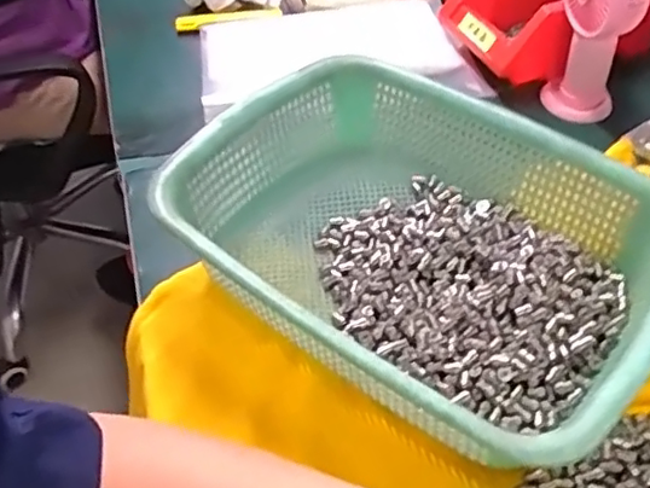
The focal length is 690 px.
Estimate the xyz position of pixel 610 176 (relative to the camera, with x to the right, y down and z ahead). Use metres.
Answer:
(0.183, -0.043, 0.432)

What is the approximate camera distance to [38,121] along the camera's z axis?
1.138 metres

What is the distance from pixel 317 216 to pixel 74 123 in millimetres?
792

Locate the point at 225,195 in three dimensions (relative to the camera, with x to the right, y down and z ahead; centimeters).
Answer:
(-6.7, -3.4, 47.5)

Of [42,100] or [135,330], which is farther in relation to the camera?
[42,100]

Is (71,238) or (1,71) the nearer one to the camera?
(1,71)

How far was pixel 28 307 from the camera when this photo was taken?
1532mm

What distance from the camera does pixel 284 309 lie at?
36.2cm

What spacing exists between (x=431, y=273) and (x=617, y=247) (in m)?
0.126

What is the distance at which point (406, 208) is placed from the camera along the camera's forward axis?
0.496m

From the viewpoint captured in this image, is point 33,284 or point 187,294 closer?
point 187,294

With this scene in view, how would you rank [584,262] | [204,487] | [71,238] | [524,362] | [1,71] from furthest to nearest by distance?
1. [71,238]
2. [1,71]
3. [584,262]
4. [524,362]
5. [204,487]

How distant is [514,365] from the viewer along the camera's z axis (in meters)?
0.394

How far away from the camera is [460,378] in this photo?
0.390 m

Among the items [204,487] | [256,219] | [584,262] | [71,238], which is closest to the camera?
[204,487]

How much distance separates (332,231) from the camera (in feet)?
1.601

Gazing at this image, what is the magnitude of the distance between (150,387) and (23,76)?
744mm

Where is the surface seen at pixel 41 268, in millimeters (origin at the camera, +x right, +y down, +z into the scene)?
(-600, 49, 1518)

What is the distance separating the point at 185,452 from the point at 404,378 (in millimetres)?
104

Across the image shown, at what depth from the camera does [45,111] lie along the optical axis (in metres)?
1.111

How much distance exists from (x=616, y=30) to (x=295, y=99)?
260 millimetres

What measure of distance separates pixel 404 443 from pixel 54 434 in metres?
0.187

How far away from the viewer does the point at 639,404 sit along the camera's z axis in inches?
15.35
